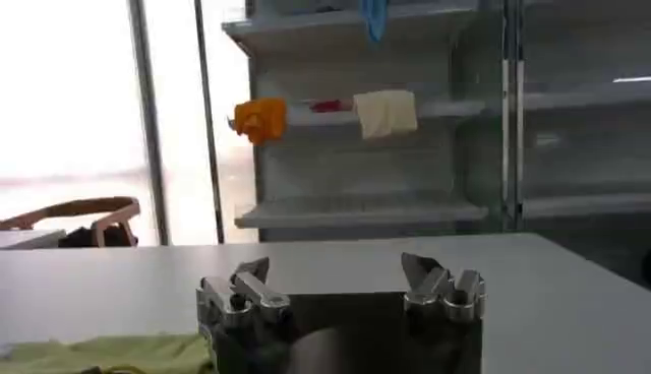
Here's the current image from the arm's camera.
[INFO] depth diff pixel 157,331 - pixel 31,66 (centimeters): -156.4
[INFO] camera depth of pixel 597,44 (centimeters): 112.1
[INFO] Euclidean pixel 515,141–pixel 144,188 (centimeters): 189.6
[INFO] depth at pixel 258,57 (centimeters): 153.7
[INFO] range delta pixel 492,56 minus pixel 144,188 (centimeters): -89.7
